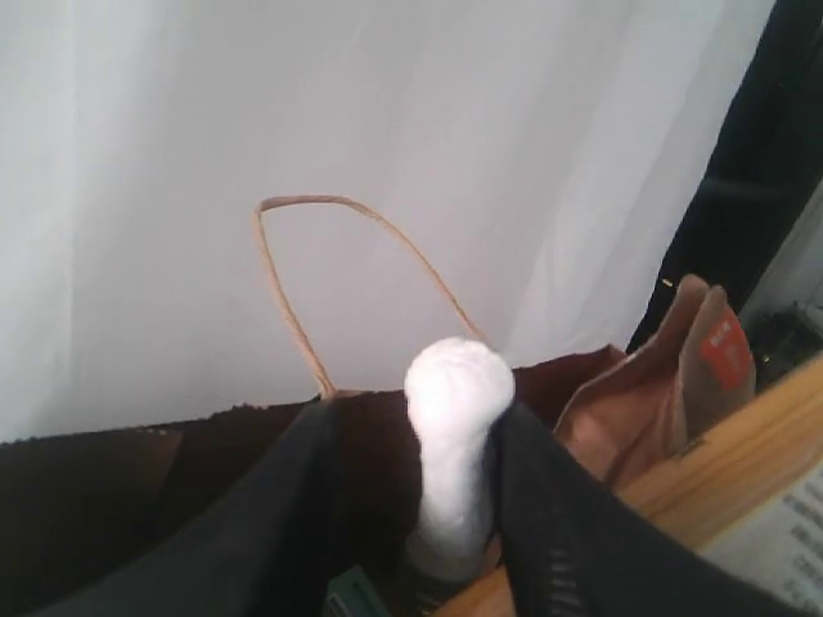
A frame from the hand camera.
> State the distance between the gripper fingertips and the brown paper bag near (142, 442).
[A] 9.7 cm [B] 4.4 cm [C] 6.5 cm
[C]
